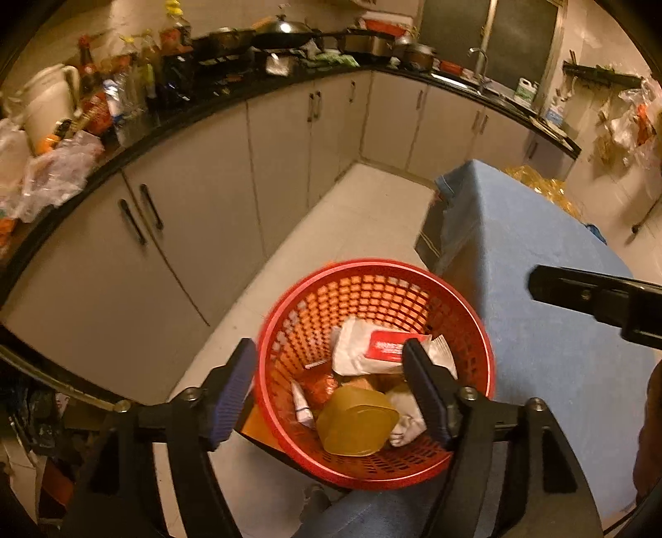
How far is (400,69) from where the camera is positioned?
113.4cm

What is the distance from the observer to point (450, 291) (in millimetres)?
228

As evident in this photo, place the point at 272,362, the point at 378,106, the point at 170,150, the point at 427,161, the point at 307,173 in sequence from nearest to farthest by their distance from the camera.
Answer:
the point at 272,362
the point at 170,150
the point at 307,173
the point at 378,106
the point at 427,161

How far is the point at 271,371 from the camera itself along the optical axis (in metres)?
0.202

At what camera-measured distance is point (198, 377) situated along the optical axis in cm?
80.8

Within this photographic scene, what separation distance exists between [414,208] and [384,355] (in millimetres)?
1445

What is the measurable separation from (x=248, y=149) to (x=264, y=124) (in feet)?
0.326

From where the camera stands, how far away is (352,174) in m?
1.663

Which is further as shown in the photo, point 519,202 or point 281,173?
point 281,173

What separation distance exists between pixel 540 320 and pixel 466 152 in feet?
5.012

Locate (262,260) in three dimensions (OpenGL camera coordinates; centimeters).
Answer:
(-29.2, 6.5, -108.4)

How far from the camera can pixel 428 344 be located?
231mm

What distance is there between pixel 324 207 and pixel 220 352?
0.953 metres

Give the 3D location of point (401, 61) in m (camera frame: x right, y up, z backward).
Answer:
(0.522, 1.550, -1.305)

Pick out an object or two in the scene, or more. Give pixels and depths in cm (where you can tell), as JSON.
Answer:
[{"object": "blue-covered table", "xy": [538, 331], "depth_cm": 22.3}, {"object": "red mesh basket", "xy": [286, 315]}, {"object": "yellow tub", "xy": [356, 422], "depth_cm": 18.6}, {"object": "crumpled white cloth", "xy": [408, 418], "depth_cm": 20.3}, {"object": "red-and-white wet wipe packet", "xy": [375, 350], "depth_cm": 23.8}]

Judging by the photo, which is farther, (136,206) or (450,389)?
(136,206)

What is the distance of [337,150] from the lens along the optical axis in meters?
1.324

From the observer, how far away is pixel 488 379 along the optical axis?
172 mm
